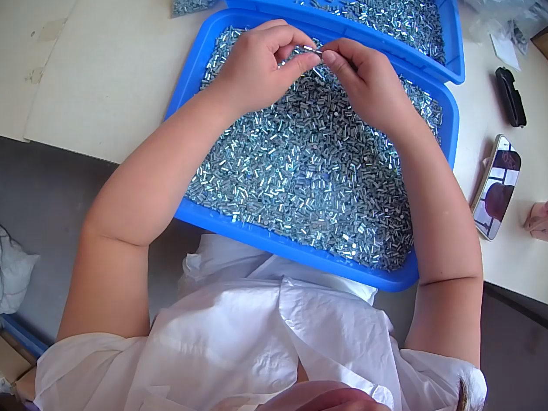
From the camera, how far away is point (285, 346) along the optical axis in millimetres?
214

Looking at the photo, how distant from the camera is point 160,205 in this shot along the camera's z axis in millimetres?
262

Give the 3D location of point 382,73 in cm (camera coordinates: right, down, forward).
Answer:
(10.8, -12.2, 21.8)

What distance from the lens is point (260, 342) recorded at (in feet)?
0.729

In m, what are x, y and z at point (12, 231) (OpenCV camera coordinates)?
(-1.647, 0.166, 1.110)

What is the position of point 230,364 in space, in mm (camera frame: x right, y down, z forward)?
(-31, 134, 197)

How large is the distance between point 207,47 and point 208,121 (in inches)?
5.89

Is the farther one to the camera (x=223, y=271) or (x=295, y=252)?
(x=223, y=271)

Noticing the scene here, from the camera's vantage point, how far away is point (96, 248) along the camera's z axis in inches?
9.23

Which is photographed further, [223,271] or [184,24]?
[223,271]

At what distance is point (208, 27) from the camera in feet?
0.981

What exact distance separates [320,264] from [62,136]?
44.6 centimetres

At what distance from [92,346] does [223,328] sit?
0.115 meters

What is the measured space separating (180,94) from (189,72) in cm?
3.4

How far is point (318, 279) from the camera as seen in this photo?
422mm

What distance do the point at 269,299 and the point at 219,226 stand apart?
0.359ft

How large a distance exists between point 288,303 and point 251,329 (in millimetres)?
52

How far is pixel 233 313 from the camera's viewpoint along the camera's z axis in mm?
243

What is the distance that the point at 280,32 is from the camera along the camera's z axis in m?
0.214

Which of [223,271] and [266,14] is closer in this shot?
[266,14]

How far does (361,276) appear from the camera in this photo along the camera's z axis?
327mm
